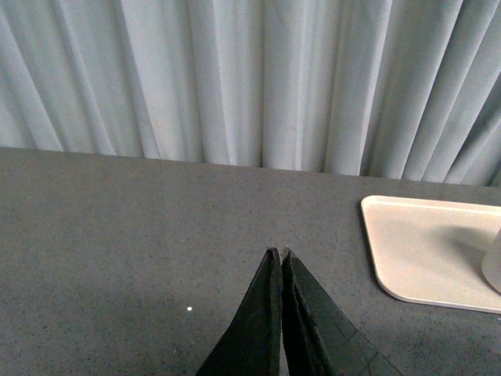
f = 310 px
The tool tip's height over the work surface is 23 centimetres.
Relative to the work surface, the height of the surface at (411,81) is 20 centimetres.
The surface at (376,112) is 13 centimetres above the work surface.
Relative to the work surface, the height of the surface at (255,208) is 0 centimetres.
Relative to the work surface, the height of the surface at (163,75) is 19 centimetres.
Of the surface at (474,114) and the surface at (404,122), the surface at (474,114) is higher.
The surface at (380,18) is 29 centimetres above the work surface.
